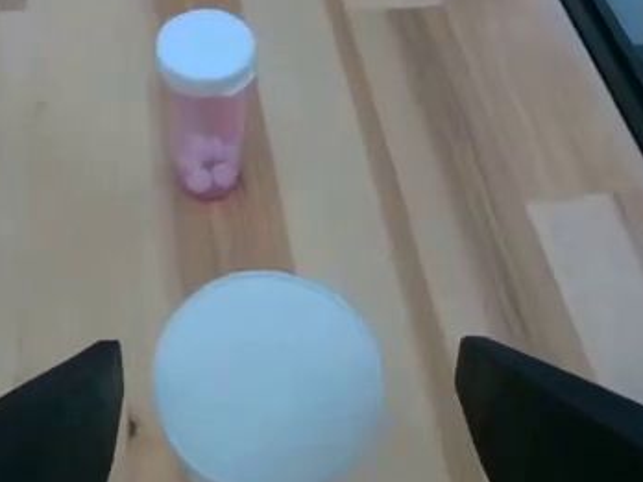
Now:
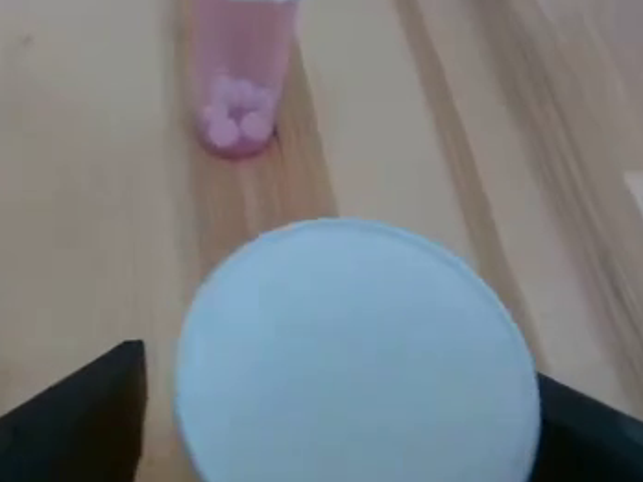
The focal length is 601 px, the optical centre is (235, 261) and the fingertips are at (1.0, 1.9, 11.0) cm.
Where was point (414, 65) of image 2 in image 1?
[356, 115]
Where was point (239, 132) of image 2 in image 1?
[211, 179]
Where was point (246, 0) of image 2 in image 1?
[204, 97]
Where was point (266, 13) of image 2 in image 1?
[220, 104]
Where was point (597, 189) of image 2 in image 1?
[503, 216]
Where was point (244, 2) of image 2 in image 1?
[203, 98]
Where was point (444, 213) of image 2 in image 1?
[374, 237]
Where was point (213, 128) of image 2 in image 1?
[190, 177]
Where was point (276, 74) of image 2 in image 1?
[235, 139]
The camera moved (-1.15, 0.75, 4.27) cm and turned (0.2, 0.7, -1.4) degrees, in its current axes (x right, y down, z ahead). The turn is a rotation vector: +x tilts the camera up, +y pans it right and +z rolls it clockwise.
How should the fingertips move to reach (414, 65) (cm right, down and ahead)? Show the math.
Same point in image 1: (356, 115)
Lens distortion: small
Without the rotation = (356, 115) rotated by (-0.2, -0.7, 1.4) degrees = (352, 120)
Shift in x = 352 − 414 = -62 px
Pixels from centre = 352 − 235 = 117 px
Depth = (focal length × move right − pixels from centre × move ahead) / shift = (601 × (-1.15) − 117 × 4.27) / (-62) = (-691.15 − 499.59) / (-62) = -1190.74 / (-62) = 19.2 cm
Right of the camera = (x − centre x) × depth / focal length = (414 − 235) × 19.2 / 601 = 5.7 cm
Down from the camera = (y − centre y) × depth / focal length = (65 − 261) × 19.2 / 601 = -6.3 cm
From the fingertips = (right, down, depth) − fingertips = (5.7, -6.3, 19.2) − (1.0, 1.9, 11.0) = (4.7, -8.2, 8.2) cm
Between the fingers? no
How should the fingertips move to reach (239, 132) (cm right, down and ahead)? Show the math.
Same point in image 1: (211, 179)
Lens distortion: small
Without the rotation = (211, 179) rotated by (-0.2, -0.7, 1.4) degrees = (206, 180)
Shift in y = 180 − 132 = 48 px
Pixels from centre = 180 − 261 = -81 px
Depth = (focal length × move down − pixels from centre × move ahead) / shift = (601 × 0.75 − (-81) × 4.27) / 48 = (450.75 − (-345.87)) / 48 = 796.62 / 48 = 16.6 cm
Right of the camera = (x − centre x) × depth / focal length = (239 − 235) × 16.6 / 601 = 0.1 cm
Down from the camera = (y − centre y) × depth / focal length = (132 − 261) × 16.6 / 601 = -3.6 cm
From the fingertips = (right, down, depth) − fingertips = (0.1, -3.6, 16.6) − (1.0, 1.9, 11.0) = (-0.9, -5.5, 5.6) cm
Between the fingers? no
